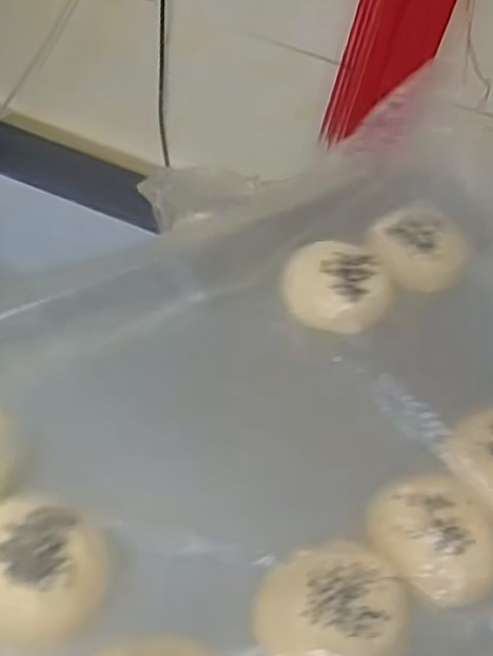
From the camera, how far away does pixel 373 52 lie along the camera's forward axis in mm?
1025

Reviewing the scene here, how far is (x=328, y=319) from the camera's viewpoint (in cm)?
57.5

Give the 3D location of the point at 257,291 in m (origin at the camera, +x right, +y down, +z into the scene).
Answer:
(0.009, -0.030, 0.585)

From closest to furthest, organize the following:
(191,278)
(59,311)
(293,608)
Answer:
(293,608), (59,311), (191,278)

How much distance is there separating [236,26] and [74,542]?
38.39 inches

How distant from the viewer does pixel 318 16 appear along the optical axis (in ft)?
3.727

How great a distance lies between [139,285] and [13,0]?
34.27 inches

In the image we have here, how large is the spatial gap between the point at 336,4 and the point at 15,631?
3.407 ft

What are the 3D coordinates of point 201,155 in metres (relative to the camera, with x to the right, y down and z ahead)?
(-0.079, -0.302, 1.257)

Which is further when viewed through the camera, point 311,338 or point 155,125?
point 155,125

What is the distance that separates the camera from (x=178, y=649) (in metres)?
0.388

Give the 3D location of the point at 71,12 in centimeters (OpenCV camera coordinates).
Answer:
(-26.7, -47.7, 109.5)

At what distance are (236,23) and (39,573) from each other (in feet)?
3.276

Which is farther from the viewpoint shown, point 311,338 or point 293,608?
point 311,338

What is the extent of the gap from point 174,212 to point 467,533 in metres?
0.522

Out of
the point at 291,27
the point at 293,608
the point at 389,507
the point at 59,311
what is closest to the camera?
the point at 293,608

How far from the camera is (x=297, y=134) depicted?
1221mm

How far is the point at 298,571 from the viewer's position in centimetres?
41.6

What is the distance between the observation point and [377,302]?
0.590 meters

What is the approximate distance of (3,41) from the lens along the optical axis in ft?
4.044

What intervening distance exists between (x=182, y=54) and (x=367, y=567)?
0.980 meters

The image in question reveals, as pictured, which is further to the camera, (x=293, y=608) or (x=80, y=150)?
(x=80, y=150)

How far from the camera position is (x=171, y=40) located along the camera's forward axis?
1176 millimetres
